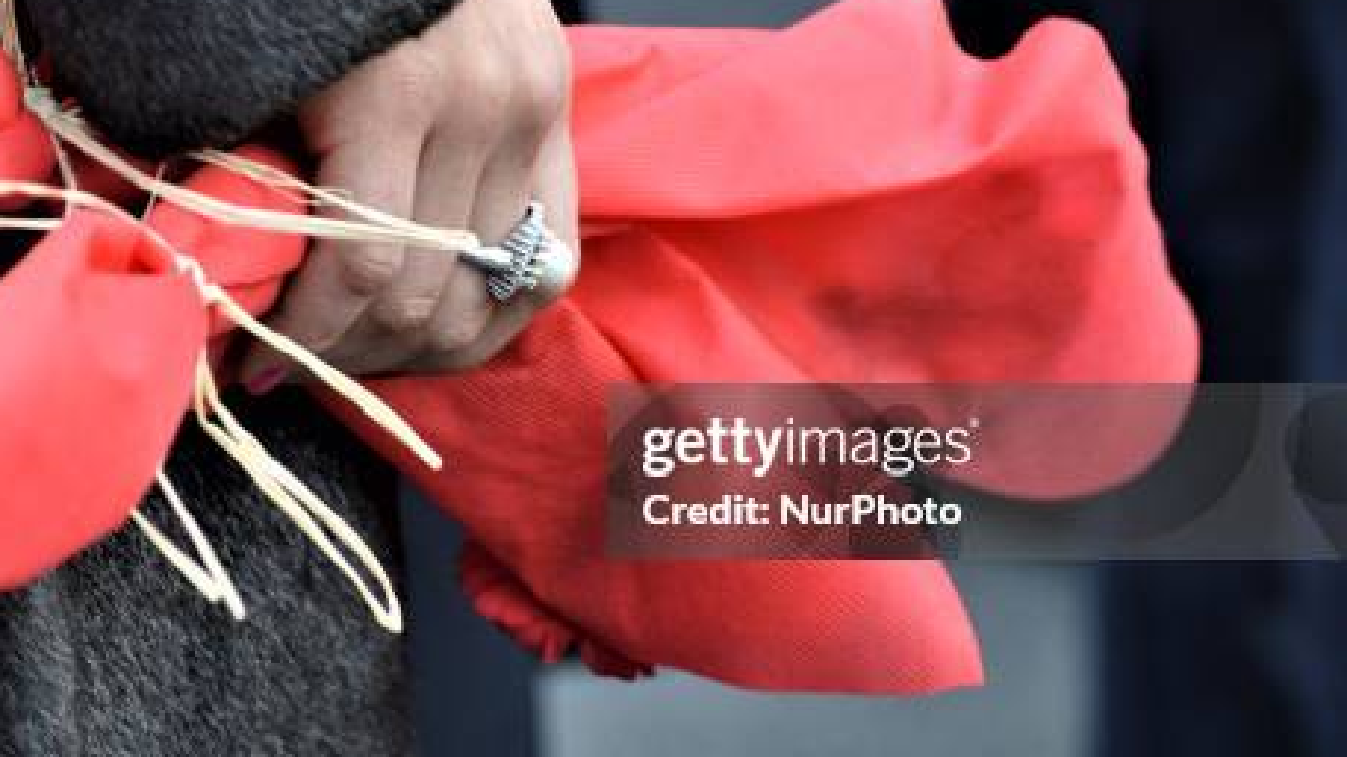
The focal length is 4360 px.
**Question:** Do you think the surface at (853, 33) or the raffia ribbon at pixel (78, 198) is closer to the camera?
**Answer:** the raffia ribbon at pixel (78, 198)

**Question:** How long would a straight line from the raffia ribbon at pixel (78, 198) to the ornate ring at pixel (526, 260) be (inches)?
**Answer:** 4.3 in

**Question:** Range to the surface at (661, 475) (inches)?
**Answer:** 42.5 in

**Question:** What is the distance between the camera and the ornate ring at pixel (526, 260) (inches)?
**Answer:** 39.9 in

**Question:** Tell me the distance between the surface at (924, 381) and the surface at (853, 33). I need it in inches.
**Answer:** 3.7 in

